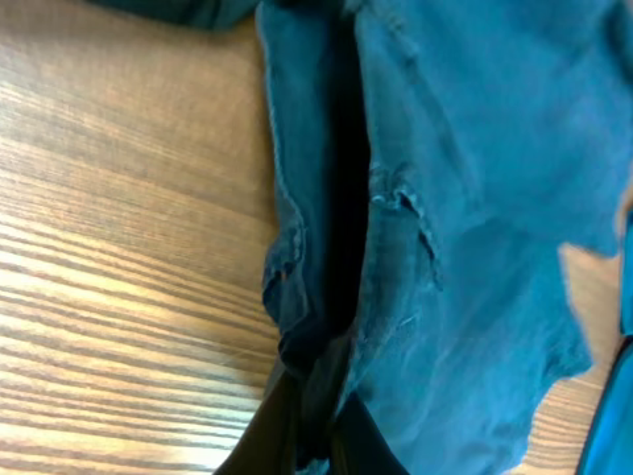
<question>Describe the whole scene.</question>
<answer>A blue, denim-like piece of fabric with stitched seams lies folded and rumpled on a brown, striped wood-grain surface. Dark gripper tips are at the bottom edge, touching or close to the fabric. More bluish material can be seen at the top left and along the right edge.</answer>
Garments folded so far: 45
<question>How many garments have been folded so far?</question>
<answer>45 garments</answer>
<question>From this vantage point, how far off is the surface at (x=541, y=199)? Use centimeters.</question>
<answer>Around 41.3cm.</answer>
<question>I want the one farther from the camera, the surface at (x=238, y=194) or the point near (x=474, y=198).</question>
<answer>The point near (x=474, y=198).</answer>
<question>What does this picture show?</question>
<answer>A gripper's dark tips reach toward a crumpled piece of blue, denim-like fabric on a wood-grain surface.</answer>
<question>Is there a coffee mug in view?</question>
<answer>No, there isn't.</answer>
